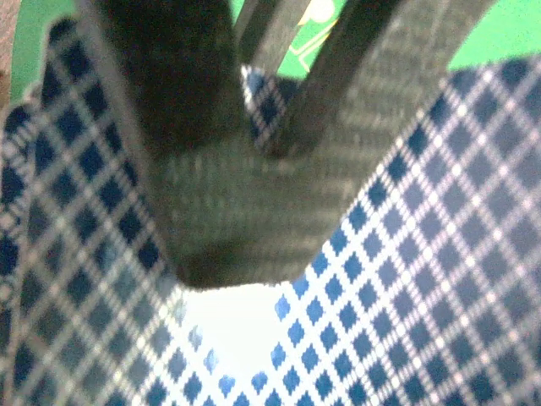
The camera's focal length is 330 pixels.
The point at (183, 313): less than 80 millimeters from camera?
yes
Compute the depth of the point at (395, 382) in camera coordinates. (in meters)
0.042 meters.
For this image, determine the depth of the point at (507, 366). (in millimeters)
About 36 millimeters from the camera.
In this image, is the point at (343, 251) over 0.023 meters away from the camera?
yes
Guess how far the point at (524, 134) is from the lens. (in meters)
Maybe 0.035 meters.
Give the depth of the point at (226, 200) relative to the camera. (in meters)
Depth: 0.036 meters.
